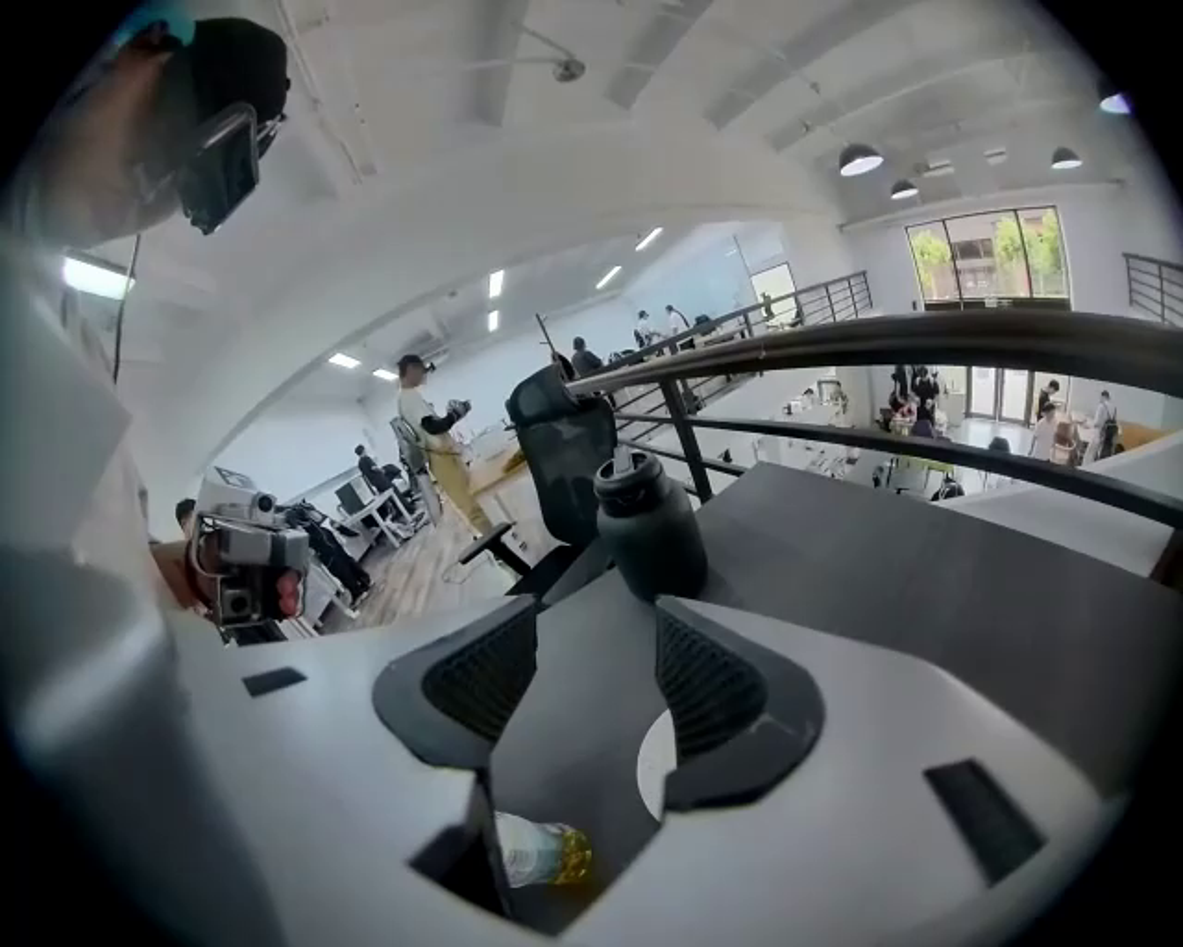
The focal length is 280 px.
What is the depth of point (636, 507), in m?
0.336
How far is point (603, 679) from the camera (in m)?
0.313
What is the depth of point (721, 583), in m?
0.366
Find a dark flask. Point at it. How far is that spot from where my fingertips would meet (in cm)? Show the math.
Where the fingertips would meet: pixel (577, 602), depth ≈ 10.7 cm
Dark flask: pixel (649, 528), depth ≈ 33.3 cm
Forward = object depth - fingertip depth = 33.3 - 10.7 = 22.6 cm
Right of the fingertips ≈ 7.4 cm
Down from the fingertips ≈ 1.6 cm
Straight-line distance = √(forward² + right² + down²) = √(22.6² + 7.4² + 1.6²) = 23.8 cm
